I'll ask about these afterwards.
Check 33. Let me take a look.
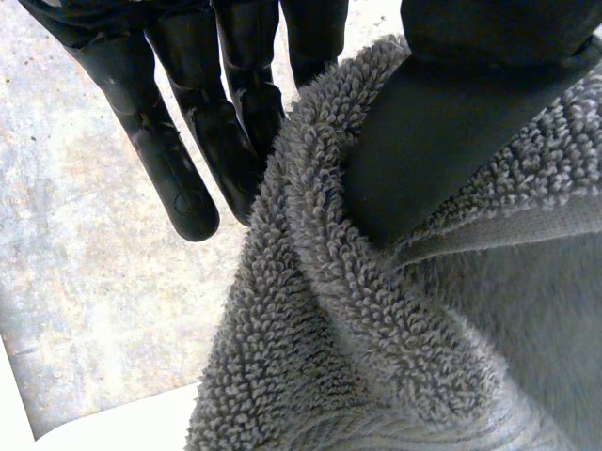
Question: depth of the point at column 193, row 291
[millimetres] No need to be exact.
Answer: 647 mm.

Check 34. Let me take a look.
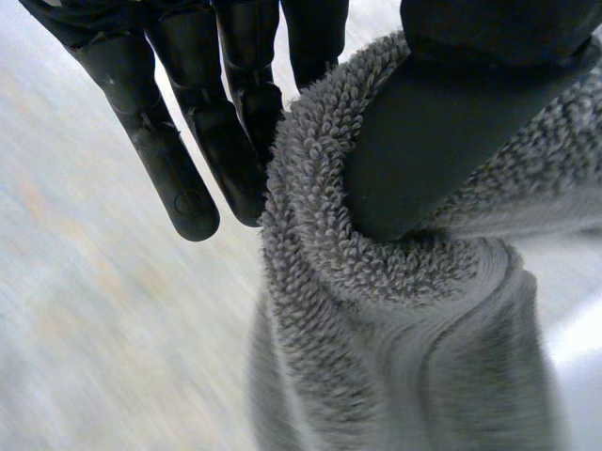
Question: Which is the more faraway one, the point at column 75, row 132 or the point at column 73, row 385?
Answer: The point at column 75, row 132.

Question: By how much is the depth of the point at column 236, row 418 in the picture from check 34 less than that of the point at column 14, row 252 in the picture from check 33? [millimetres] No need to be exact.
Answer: 80 mm.

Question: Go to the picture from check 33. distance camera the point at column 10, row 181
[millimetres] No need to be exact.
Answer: 581 mm.

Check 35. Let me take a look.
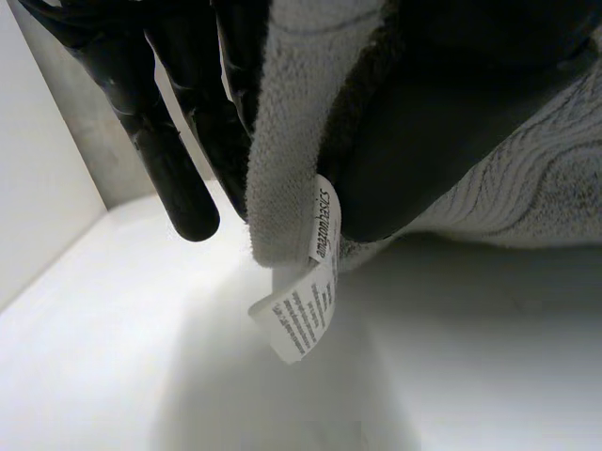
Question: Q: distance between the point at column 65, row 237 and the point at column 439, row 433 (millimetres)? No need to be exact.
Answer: 533 mm.

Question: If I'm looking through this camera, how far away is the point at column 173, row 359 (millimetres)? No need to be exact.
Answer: 224 mm.

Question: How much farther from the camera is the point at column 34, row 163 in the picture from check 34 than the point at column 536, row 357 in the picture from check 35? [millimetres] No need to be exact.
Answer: 385 mm.

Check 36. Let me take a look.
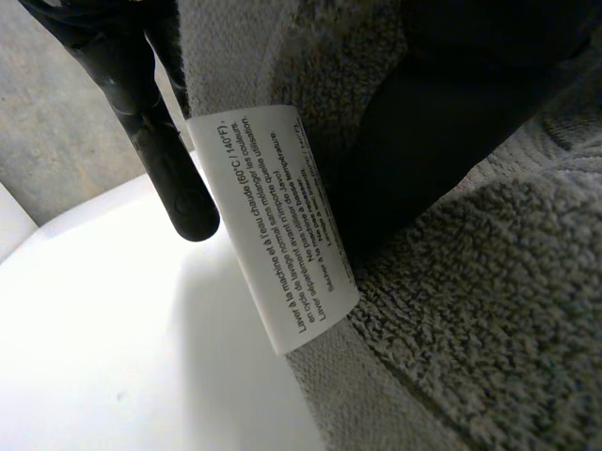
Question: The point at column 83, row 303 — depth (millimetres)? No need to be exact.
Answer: 213 mm.

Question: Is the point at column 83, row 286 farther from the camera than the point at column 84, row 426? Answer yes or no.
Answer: Yes.

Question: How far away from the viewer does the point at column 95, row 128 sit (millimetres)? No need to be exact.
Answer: 490 mm.

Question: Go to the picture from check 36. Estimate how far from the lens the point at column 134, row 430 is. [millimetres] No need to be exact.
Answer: 112 mm.

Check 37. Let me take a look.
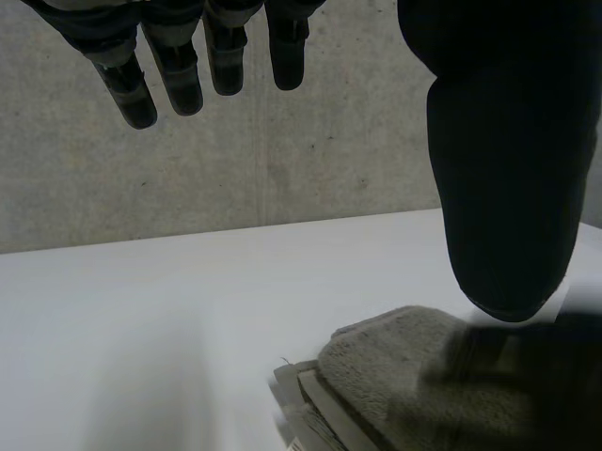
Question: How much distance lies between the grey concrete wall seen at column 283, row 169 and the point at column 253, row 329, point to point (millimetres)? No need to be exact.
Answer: 362 mm.

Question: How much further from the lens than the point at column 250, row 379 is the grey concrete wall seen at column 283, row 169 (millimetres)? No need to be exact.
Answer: 355 mm.

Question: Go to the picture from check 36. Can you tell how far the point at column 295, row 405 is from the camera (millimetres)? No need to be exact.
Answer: 99 mm.

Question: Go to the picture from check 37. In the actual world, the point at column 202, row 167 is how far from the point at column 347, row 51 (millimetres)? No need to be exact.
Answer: 334 mm.

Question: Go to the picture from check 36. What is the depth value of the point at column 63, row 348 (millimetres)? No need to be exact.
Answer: 177 mm.

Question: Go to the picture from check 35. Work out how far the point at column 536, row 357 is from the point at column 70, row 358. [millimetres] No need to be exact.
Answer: 284 mm.

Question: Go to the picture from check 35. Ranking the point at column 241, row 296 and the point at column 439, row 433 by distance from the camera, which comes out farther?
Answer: The point at column 241, row 296.

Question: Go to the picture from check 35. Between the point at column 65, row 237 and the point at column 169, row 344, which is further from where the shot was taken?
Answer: The point at column 65, row 237.

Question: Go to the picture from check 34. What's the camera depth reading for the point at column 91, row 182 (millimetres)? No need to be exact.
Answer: 554 mm.

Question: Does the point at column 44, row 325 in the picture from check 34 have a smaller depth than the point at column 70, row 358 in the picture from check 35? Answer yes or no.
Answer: No.

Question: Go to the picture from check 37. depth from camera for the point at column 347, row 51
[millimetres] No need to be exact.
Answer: 662 mm.

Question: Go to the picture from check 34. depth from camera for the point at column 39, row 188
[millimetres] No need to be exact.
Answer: 539 mm.

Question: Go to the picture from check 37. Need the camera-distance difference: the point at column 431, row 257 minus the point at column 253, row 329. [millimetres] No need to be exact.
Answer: 198 mm.

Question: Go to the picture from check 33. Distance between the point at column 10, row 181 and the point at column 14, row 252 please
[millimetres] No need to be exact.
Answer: 113 mm.

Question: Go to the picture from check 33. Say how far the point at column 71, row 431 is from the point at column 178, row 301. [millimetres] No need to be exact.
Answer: 257 mm.

